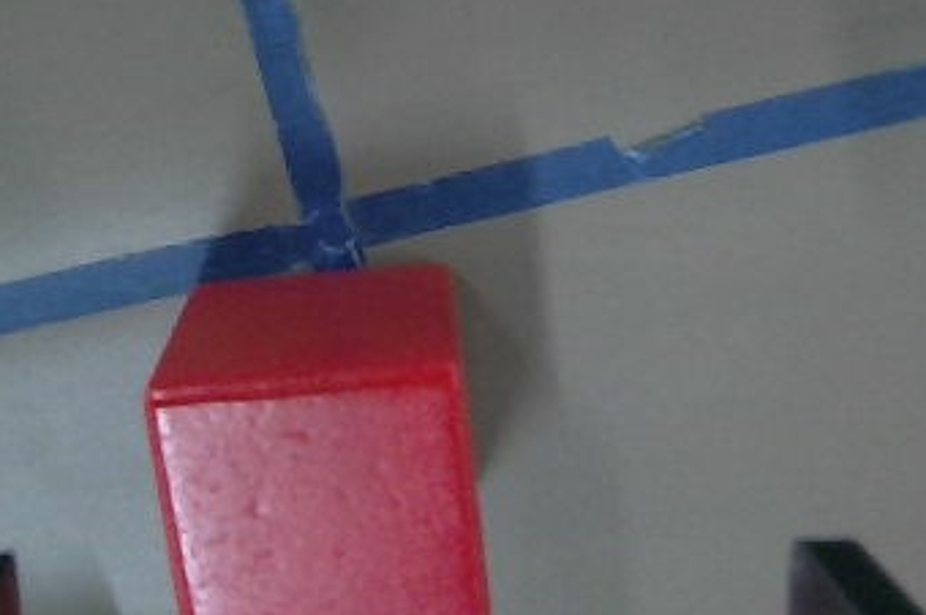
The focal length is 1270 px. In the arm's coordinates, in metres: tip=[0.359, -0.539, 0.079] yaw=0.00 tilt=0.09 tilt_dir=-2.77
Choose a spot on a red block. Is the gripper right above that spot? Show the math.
Red block: at (306, 398)
Spot straight below the gripper: (398, 459)
Gap right in the image ≈ -0.014 m
Gap up in the image ≈ 0.010 m
Image right, in the arm's axes = (cos(yaw), sin(yaw)) = (cos(0.00), sin(0.00)) = (1.000, 0.000)
Image up, in the arm's axes = (-sin(yaw), cos(yaw)) = (0.000, 1.000)
Move = gap right × image right + gap up × image up = -0.014 × (1.000, 0.000) + 0.010 × (0.000, 1.000) = (-0.014, 0.010) m
New position = tip + move = (0.359, -0.539) + (-0.014, 0.010) = (0.345, -0.529) m
Distance to move = √((-0.014)² + 0.010²) = 0.017 m
Lined up (within 0.02 m)? 0.017 < 0.02, so yes
